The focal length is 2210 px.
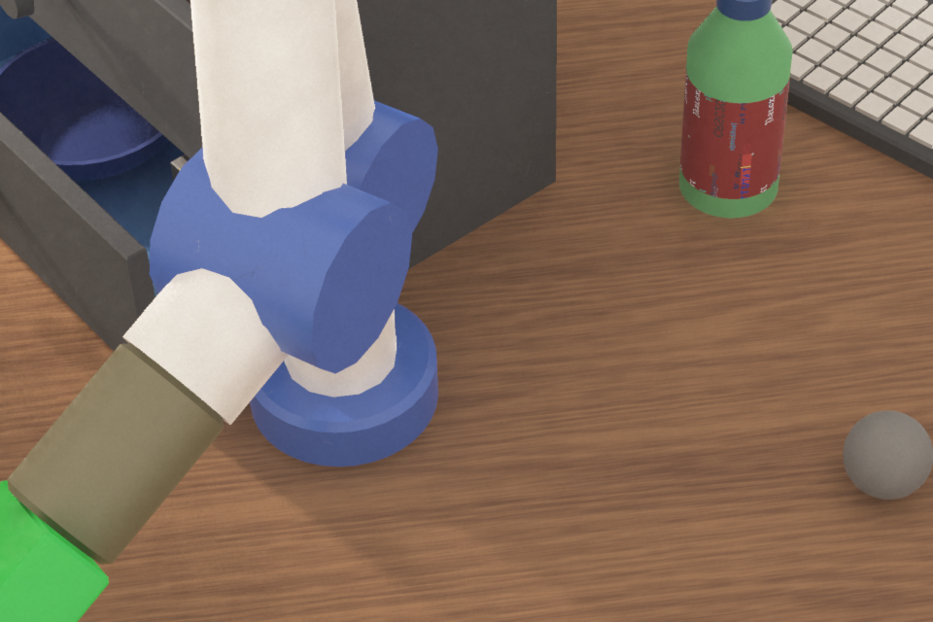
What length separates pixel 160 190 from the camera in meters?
1.29

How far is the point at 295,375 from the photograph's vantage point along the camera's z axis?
114.5 cm

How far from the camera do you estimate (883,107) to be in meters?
1.31

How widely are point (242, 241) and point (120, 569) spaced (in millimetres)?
270

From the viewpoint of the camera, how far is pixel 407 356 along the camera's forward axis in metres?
1.16

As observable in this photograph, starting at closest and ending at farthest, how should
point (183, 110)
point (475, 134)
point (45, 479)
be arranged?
point (45, 479), point (183, 110), point (475, 134)

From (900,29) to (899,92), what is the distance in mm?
64

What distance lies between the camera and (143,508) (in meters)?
0.91

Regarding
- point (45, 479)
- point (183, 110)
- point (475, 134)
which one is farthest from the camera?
point (475, 134)

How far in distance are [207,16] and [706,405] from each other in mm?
403

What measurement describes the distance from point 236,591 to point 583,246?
0.988 feet

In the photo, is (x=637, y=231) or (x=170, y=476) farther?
(x=637, y=231)

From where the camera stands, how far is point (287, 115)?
2.949 feet

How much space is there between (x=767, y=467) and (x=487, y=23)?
0.28 metres

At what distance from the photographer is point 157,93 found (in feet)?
3.73

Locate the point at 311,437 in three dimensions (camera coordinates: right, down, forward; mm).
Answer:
(-80, 65, 1135)

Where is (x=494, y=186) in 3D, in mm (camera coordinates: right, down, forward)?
(16, -71, 1263)

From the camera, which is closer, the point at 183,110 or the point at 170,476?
the point at 170,476

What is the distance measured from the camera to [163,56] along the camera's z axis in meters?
1.11

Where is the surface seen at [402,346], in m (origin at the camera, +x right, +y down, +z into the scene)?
(-0.034, 0.019, 1.164)

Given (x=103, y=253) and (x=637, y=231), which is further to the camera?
(x=637, y=231)

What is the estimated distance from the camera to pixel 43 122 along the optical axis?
1.32 m

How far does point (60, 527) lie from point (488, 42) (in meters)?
0.41
